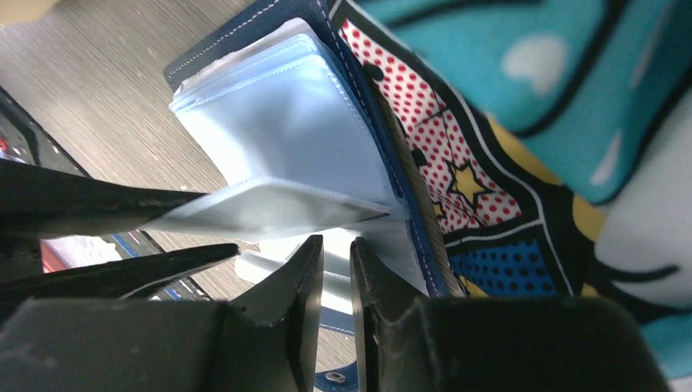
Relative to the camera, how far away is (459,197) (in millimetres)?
105

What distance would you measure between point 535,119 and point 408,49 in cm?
3.6

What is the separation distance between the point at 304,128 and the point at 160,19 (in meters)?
0.09

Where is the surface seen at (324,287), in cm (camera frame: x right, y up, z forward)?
(-0.8, -3.9, 15.8)

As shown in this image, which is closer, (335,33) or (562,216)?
(562,216)

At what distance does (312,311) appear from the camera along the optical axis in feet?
0.34

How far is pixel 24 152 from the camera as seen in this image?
36.4 centimetres

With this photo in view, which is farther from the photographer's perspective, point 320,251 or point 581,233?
point 320,251

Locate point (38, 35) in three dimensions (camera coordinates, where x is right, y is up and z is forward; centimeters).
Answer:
(-19.8, 10.8, 22.9)

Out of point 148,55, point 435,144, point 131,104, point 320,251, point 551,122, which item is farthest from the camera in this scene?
point 131,104

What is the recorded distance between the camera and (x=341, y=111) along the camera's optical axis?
0.399 feet

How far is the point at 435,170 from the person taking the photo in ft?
0.35

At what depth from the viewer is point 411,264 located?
0.14m

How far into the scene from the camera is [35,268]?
139 mm

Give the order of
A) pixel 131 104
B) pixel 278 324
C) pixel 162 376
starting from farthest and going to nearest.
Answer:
pixel 131 104 → pixel 278 324 → pixel 162 376

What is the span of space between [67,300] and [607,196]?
92mm

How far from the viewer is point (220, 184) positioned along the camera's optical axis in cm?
19.7

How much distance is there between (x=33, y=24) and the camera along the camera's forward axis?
22.4 cm

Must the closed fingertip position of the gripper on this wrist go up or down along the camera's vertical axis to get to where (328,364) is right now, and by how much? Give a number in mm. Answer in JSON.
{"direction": "down", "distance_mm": 96}

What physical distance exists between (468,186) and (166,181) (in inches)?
8.13

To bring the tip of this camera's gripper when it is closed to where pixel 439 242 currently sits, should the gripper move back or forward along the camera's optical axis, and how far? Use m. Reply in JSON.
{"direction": "back", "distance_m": 0.019}

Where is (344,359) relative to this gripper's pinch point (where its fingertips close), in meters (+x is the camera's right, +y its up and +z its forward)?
(0.005, -0.085, 0.077)

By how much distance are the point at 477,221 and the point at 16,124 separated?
1.426ft

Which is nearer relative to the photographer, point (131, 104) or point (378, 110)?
point (378, 110)

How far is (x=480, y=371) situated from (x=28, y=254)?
171 millimetres

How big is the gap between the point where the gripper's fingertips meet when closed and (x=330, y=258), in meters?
0.01

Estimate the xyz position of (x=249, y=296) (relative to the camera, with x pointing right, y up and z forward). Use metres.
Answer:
(-0.022, -0.023, 0.084)
